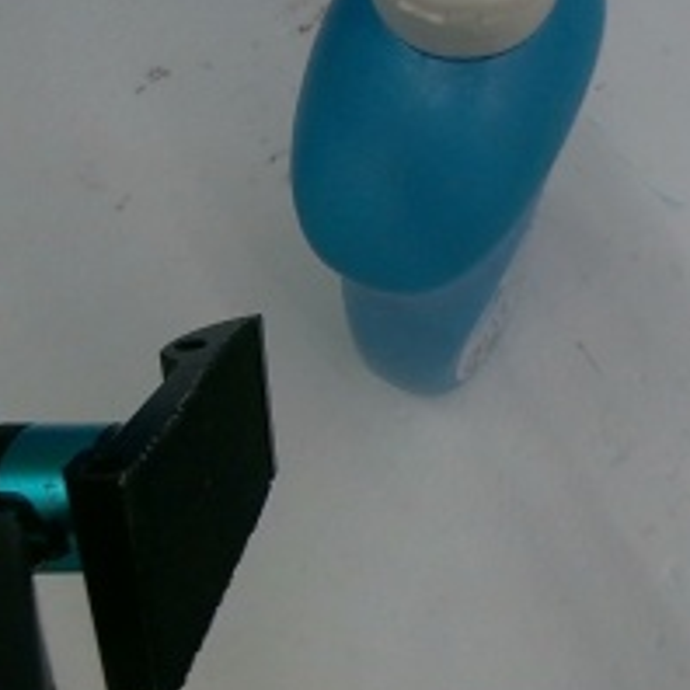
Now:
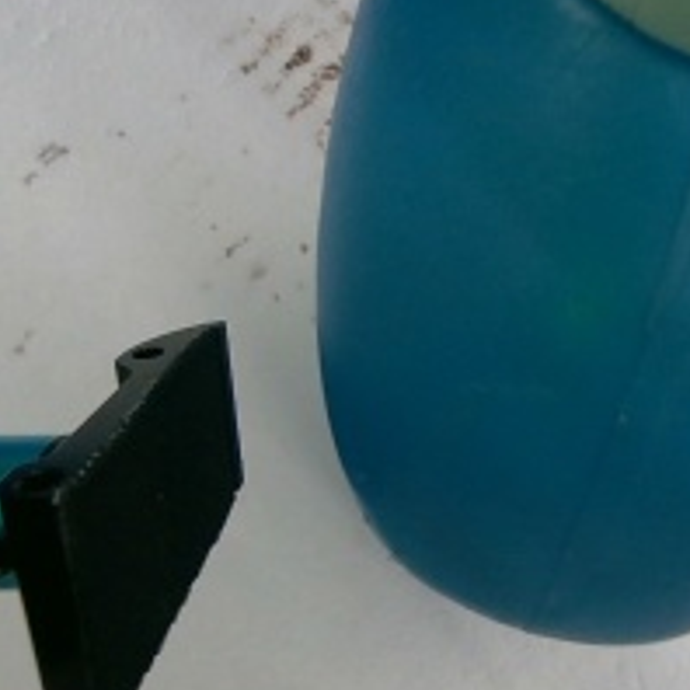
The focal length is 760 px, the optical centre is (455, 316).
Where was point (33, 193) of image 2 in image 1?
[141, 101]
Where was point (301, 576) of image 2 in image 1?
[292, 385]
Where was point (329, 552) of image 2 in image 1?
[313, 371]
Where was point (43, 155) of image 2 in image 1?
[151, 74]
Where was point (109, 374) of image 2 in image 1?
[180, 232]
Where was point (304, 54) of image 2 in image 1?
hidden
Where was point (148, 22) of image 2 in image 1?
out of view
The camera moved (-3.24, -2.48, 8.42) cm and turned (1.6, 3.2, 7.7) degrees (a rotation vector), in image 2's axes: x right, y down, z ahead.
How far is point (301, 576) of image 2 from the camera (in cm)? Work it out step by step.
Match in image 1: (292, 385)
Lens distortion: small
Without the rotation = (292, 385) rotated by (-1.6, -3.2, -7.7) degrees = (259, 432)
Shift in y = 432 - 576 = -144 px
Pixels from centre = 432 - 316 = 116 px
Depth = (focal length * move down - pixels from centre * move ahead) / shift = (760 * (-2.48) - 116 * 8.42) / (-144) = (-1884.8 - 976.72) / (-144) = -2861.52 / (-144) = 19.9 cm
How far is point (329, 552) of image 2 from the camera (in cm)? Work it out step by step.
Match in image 1: (313, 371)
Lens distortion: small
Without the rotation = (313, 371) rotated by (-1.6, -3.2, -7.7) degrees = (278, 415)
Shift in y = 415 - 552 = -137 px
Pixels from centre = 415 - 316 = 99 px
Depth = (focal length * move down - pixels from centre * move ahead) / shift = (760 * (-2.48) - 99 * 8.42) / (-137) = (-1884.8 - 833.58) / (-137) = -2718.38 / (-137) = 19.8 cm
